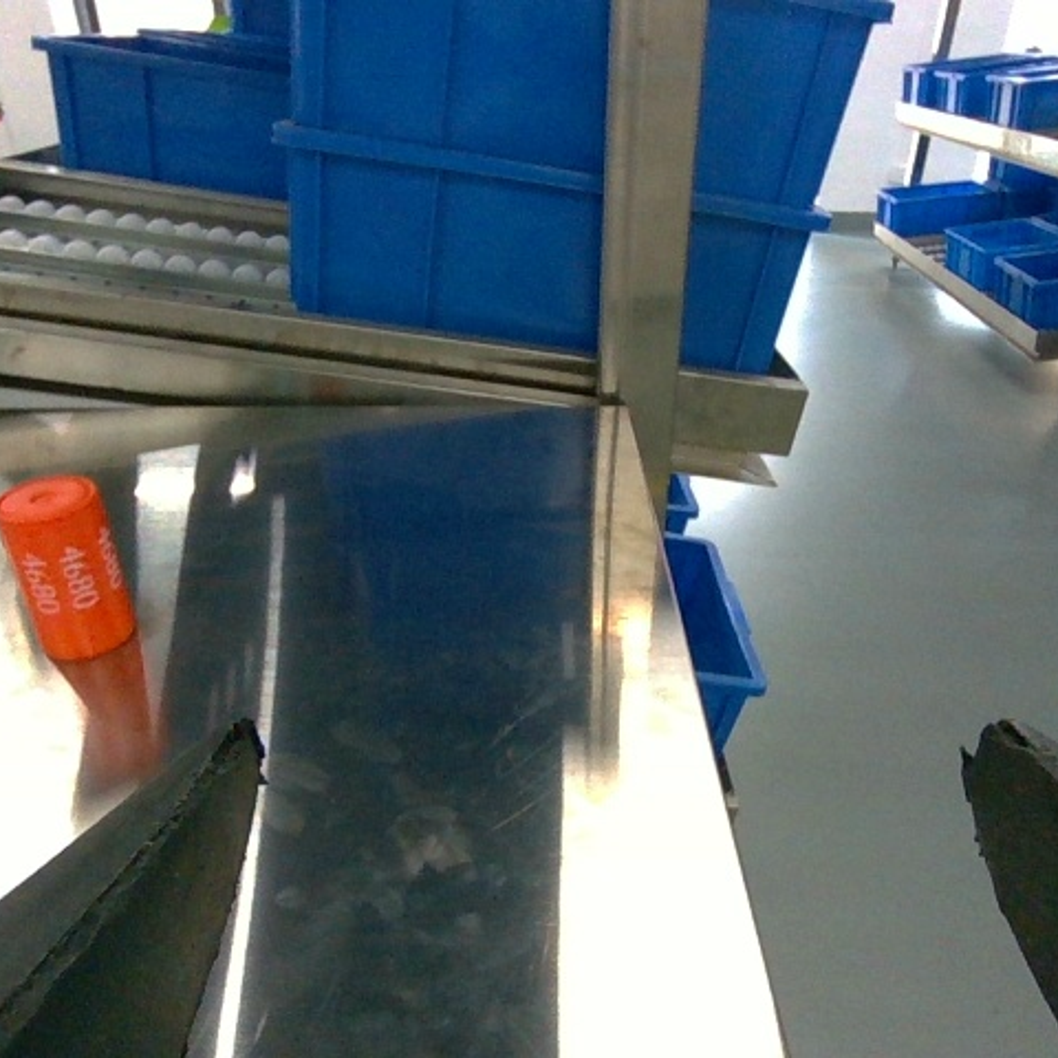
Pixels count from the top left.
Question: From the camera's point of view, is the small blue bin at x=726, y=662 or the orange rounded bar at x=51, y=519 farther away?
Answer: small blue bin

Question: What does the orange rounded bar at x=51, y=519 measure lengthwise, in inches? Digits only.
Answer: 3.7

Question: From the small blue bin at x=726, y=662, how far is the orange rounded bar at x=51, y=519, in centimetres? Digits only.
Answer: 91.8

